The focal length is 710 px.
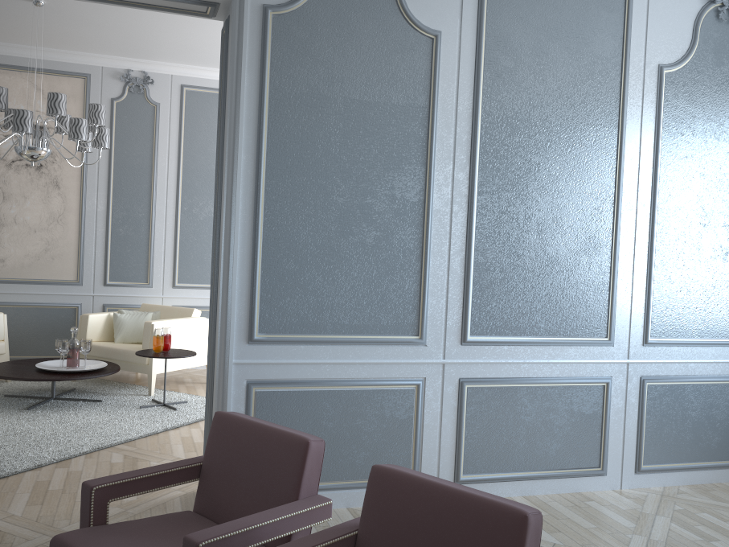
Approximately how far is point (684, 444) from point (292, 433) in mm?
2611

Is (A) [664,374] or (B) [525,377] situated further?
(A) [664,374]

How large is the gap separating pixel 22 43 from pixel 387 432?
4.75 meters

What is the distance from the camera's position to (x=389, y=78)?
319 cm

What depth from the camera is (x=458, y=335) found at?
3355mm

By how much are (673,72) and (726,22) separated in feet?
1.43

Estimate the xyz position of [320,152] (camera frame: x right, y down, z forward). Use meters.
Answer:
(-0.19, -0.53, 3.11)

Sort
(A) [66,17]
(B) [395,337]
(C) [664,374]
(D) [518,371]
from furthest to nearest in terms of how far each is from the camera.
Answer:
(A) [66,17], (C) [664,374], (D) [518,371], (B) [395,337]

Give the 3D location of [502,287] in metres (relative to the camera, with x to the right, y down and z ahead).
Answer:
(0.66, 0.07, 3.42)

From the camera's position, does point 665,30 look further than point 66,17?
No

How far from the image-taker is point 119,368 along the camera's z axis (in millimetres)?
5120

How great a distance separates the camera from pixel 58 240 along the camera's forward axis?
6.16 m

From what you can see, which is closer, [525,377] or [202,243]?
[525,377]

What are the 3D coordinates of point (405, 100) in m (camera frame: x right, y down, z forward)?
(0.19, -0.79, 3.22)

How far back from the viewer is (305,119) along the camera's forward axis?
10.1 ft

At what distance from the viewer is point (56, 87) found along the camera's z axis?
611cm

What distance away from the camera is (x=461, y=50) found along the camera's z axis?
3296 mm

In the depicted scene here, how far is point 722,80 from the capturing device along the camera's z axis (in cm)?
376

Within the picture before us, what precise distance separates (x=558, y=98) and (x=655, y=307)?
1193 millimetres

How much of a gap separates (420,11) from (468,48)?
0.28 metres

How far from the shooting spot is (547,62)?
344cm

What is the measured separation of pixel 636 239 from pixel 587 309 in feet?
1.48

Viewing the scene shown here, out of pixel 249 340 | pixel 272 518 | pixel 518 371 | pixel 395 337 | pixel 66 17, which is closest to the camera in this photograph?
pixel 272 518
